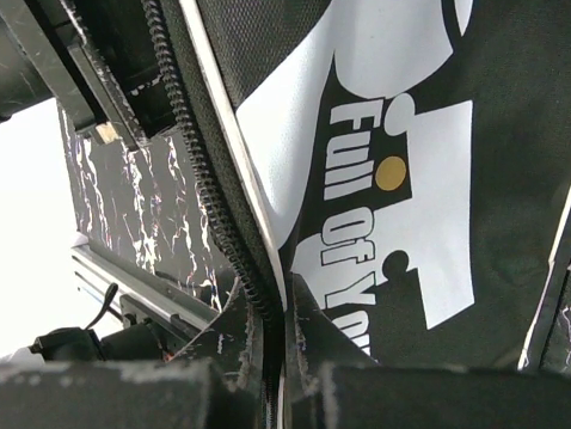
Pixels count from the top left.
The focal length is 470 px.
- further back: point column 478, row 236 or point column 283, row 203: point column 478, row 236
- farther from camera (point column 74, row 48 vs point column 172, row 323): point column 172, row 323
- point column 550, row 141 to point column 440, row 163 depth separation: 0.031 meters
